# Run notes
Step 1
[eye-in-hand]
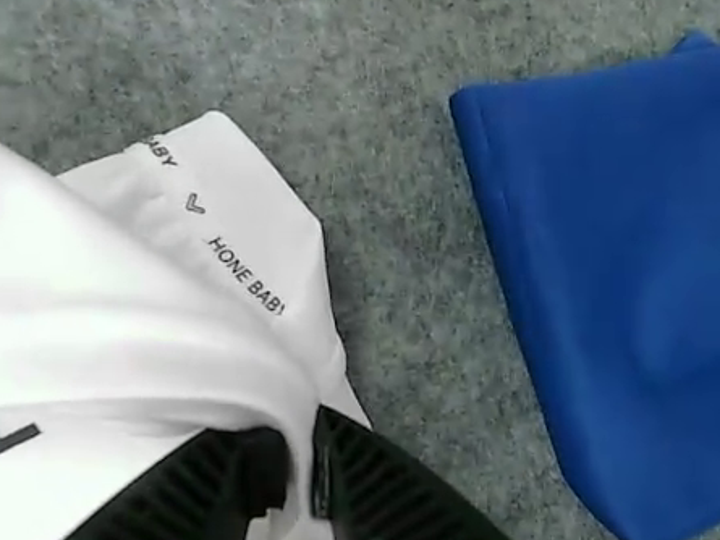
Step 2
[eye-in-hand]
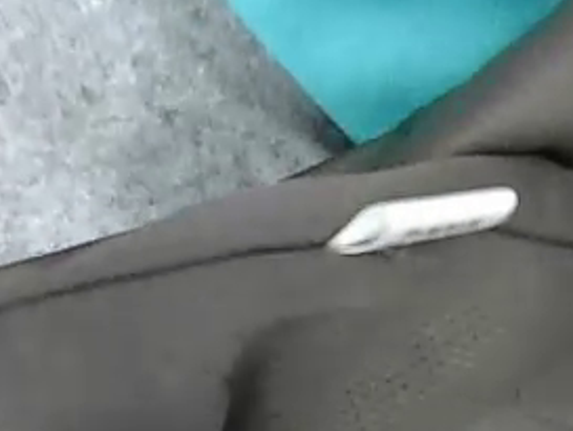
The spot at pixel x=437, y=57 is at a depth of 18.0 cm.
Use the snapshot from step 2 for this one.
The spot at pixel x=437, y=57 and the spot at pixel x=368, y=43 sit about 1.3 cm from each other.
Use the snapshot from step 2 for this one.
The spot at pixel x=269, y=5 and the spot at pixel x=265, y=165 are 3.8 cm apart.
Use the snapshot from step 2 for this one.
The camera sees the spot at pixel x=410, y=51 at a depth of 18.0 cm.
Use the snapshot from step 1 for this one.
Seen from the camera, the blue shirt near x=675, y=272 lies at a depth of 22.4 cm.
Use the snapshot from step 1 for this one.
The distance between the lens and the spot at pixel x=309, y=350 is 18.6 cm.
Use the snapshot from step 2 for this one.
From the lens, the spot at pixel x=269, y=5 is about 17.8 cm away.
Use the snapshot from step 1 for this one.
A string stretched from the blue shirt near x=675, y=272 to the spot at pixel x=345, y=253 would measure 9.8 cm.
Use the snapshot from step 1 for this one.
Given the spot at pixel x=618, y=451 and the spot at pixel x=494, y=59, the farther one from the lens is the spot at pixel x=494, y=59.
